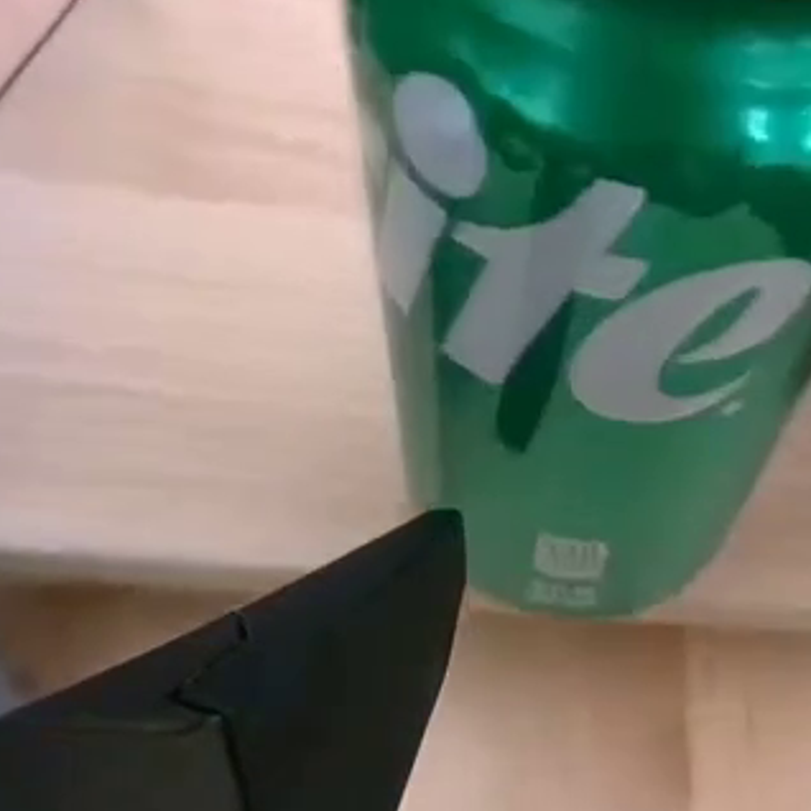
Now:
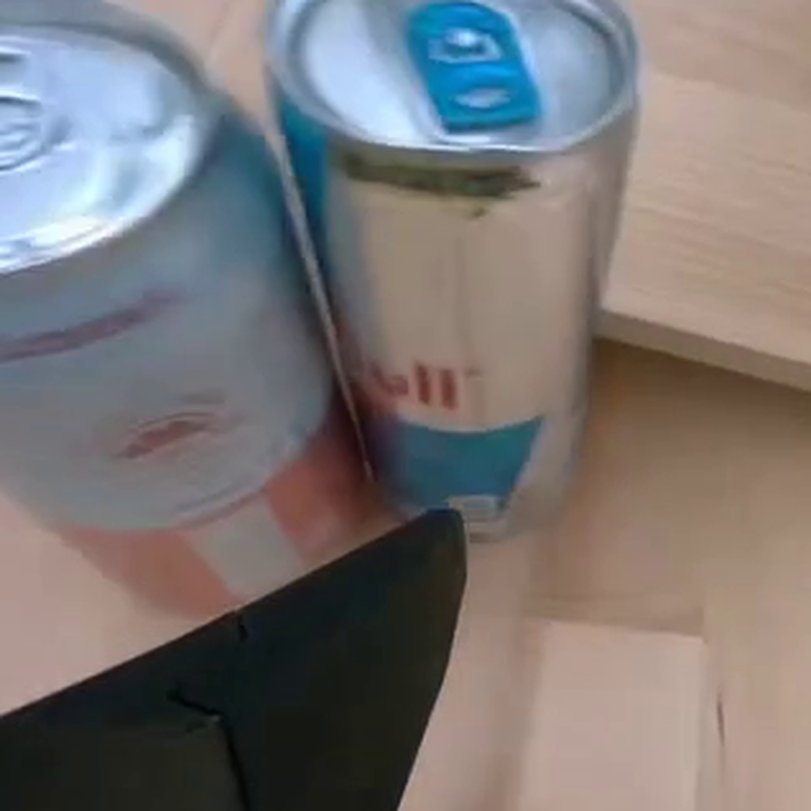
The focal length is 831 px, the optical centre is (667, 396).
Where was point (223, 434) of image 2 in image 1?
out of view
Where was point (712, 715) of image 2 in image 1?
out of view
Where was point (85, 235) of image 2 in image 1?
out of view
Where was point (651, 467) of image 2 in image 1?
hidden
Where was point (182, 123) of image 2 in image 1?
out of view
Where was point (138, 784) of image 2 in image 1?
on the gripper
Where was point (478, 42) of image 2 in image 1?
out of view
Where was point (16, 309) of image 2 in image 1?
out of view
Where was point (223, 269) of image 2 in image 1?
out of view
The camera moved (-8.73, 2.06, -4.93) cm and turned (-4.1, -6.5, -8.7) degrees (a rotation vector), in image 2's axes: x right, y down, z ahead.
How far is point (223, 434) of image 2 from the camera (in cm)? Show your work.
Same point in image 1: out of view, so can't triangulate
Depth by eye ≈ 13.7 cm
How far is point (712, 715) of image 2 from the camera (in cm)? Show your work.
Same point in image 1: out of view, so can't triangulate
Depth by eye ≈ 20.3 cm
